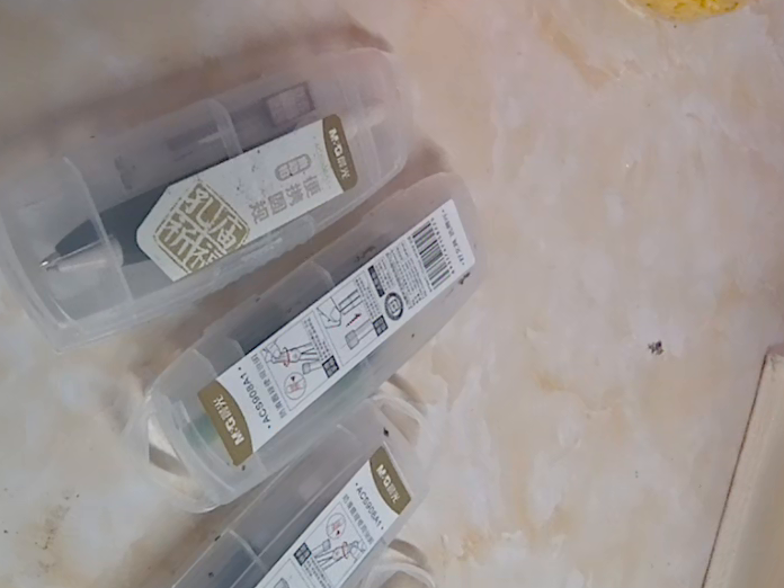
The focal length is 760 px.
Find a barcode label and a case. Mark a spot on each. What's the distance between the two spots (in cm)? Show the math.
Barcode label: pixel (436, 266), depth ≈ 25.7 cm
Case: pixel (151, 214), depth ≈ 19.5 cm
Offset across the image ≈ 8.0 cm
Depth offset = 25.7 − 19.5 = 6.2 cm
Distance = √(offset across the image² + depth offset²) = √(8.0² + 6.2²) = 10.1 cm
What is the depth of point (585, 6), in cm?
33.1
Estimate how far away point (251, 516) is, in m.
0.226
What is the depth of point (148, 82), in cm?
21.2
